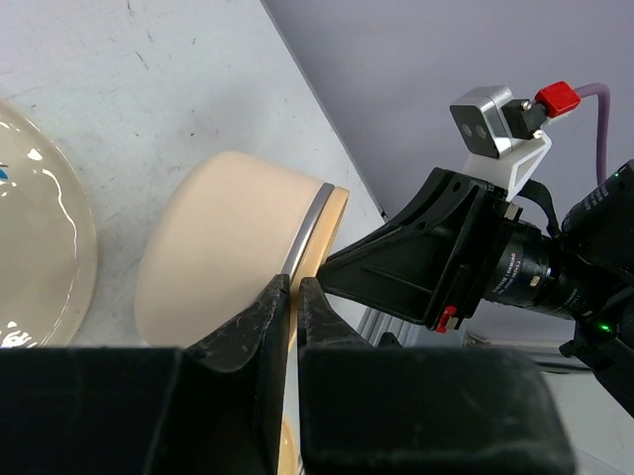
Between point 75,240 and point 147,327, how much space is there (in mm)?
119

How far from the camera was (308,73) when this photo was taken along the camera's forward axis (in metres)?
0.520

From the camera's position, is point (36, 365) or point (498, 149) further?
point (498, 149)

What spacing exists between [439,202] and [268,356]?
0.194m

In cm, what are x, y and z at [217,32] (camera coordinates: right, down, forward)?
(-9.1, -20.6, 37.9)

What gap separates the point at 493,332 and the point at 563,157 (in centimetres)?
38.1

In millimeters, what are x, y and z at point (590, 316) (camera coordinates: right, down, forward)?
(197, 53, 269)

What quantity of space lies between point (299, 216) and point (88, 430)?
0.137 meters

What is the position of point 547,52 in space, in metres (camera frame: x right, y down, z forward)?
(0.250, -0.198, 0.404)

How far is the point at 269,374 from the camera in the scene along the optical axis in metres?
0.083

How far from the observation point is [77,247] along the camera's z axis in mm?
254

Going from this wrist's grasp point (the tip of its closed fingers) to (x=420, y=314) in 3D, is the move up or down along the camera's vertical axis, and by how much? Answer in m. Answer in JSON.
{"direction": "down", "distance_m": 0.031}

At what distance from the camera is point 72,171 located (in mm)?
256

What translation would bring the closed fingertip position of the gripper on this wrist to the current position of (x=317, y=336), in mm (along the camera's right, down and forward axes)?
(7, 4, -63)

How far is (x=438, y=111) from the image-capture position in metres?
0.489

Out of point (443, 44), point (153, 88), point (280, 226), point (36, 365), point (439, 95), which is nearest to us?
point (36, 365)

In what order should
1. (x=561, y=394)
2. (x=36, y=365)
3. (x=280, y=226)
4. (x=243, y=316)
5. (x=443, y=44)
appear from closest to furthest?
1. (x=36, y=365)
2. (x=243, y=316)
3. (x=280, y=226)
4. (x=443, y=44)
5. (x=561, y=394)

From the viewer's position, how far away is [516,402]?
0.031m

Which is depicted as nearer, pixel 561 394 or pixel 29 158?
pixel 29 158

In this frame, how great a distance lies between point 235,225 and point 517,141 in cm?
18.8

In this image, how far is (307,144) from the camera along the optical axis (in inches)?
18.20

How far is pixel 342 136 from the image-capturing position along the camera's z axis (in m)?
0.567

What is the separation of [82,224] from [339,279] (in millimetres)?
175

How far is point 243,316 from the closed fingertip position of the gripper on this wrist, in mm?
51

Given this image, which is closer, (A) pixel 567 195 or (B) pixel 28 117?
(B) pixel 28 117

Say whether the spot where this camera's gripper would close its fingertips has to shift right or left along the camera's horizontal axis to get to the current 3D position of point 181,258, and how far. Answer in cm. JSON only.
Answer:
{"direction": "left", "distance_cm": 5.0}

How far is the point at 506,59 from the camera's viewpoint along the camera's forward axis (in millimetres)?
422
